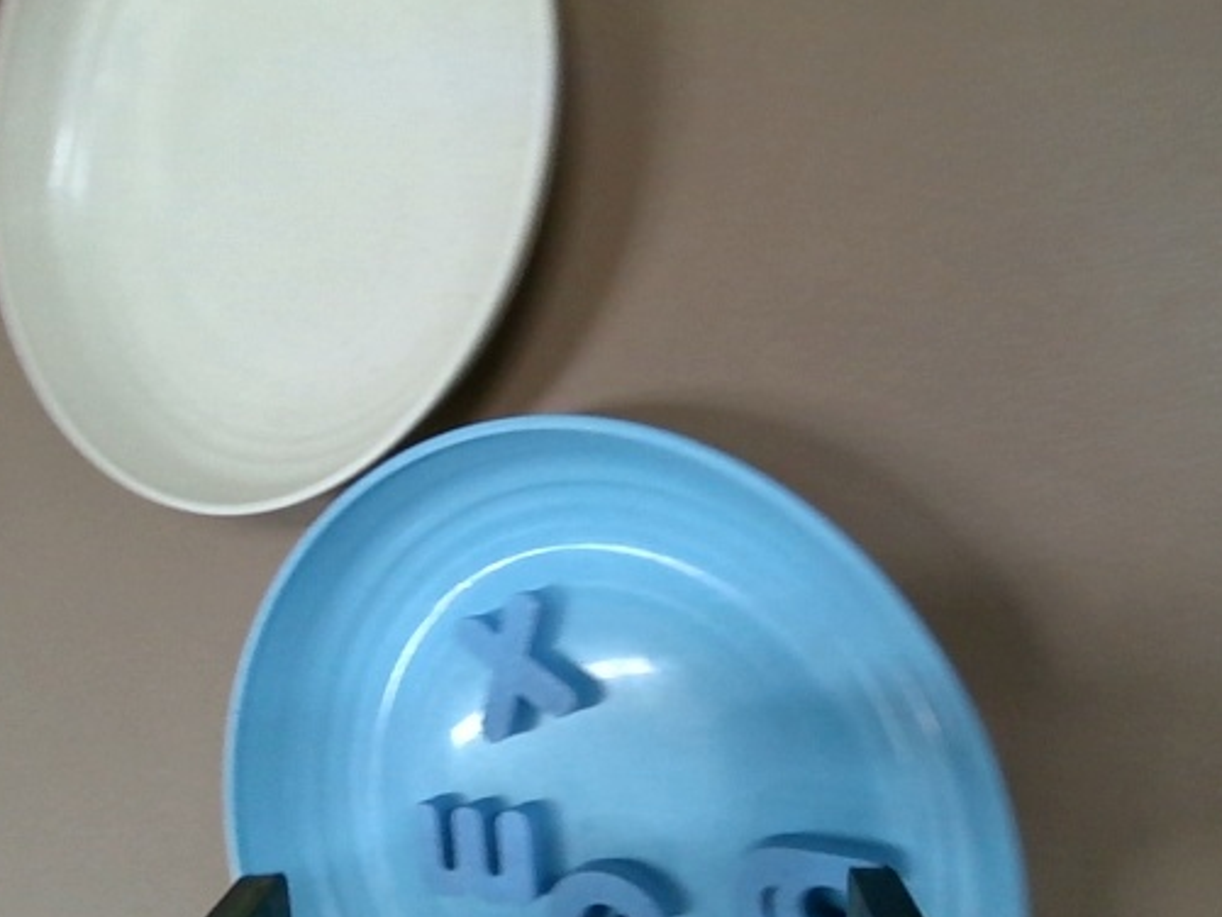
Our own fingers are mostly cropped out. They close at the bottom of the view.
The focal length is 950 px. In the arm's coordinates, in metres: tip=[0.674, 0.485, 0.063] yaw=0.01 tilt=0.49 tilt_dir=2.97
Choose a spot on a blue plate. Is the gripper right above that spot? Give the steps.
Blue plate: at (584, 706)
Spot straight below the gripper: (699, 795)
Error right in the picture ≈ -0.029 m
Error up in the picture ≈ 0.018 m
Picture right, in the arm's axes = (cos(yaw), sin(yaw)) = (cos(0.01), sin(0.01)) = (1.000, 0.010)
Picture up, in the arm's axes = (-sin(yaw), cos(yaw)) = (-0.010, 1.000)
Move = error right × picture right + error up × picture up = -0.029 × (1.000, 0.010) + 0.018 × (-0.010, 1.000) = (-0.029, 0.018) m
Goal = tip + move = (0.674, 0.485) + (-0.029, 0.018) = (0.645, 0.503) m
Length of the move = √((-0.029)² + 0.018²) = 0.034 m
Lined up (within 0.02 m)? 0.034 ≥ 0.02, so no
